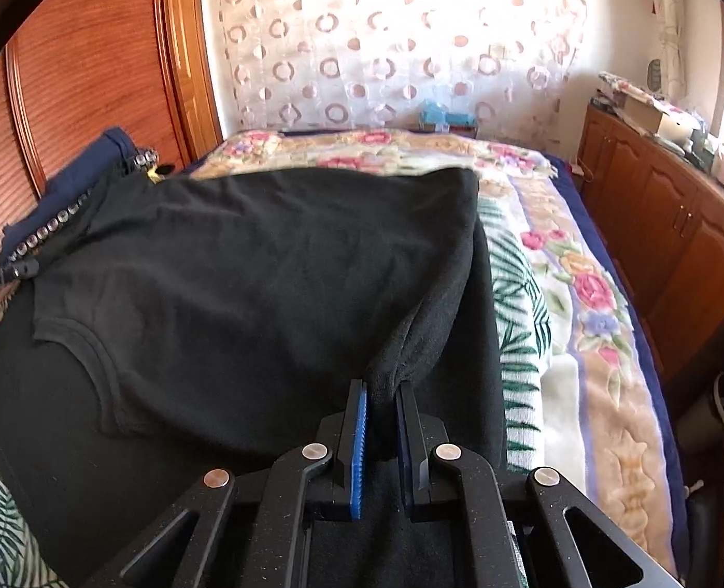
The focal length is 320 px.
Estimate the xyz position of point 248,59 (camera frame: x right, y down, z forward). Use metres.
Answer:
(-0.769, -1.551, 1.604)

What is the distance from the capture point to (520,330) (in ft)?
0.57

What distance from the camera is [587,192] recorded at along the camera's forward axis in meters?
1.42

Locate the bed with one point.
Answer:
(589, 288)

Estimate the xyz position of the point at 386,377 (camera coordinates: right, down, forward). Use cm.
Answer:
(0.9, 3.2, 11.9)

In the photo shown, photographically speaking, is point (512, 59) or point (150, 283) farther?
point (512, 59)

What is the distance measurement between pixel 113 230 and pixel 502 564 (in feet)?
1.34

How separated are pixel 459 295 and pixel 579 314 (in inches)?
19.23

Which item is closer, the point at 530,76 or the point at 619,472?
the point at 619,472

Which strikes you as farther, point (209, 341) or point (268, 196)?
point (268, 196)

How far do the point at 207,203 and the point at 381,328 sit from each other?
9.28 inches

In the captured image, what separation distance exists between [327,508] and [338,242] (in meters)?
0.18

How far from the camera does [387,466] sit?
0.397 feet

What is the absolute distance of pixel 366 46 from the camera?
57.36 inches

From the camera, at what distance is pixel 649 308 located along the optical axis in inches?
33.91

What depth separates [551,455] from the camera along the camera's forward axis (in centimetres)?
32.7

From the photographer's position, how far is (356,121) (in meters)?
1.81

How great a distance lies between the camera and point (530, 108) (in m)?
1.43
